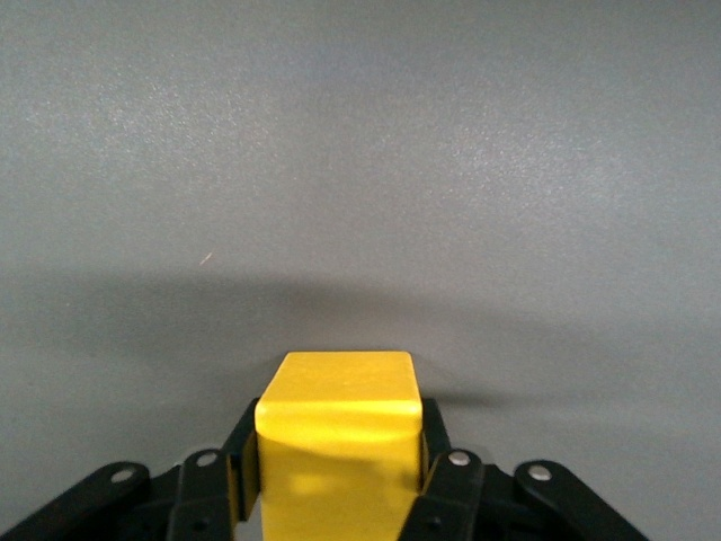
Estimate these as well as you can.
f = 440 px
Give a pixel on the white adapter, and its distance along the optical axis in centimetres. I can't spot any white adapter.
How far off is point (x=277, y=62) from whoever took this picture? 16.3 centimetres.
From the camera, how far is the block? 12.2 centimetres.
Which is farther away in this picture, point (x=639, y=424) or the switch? This photo doesn't show any switch.
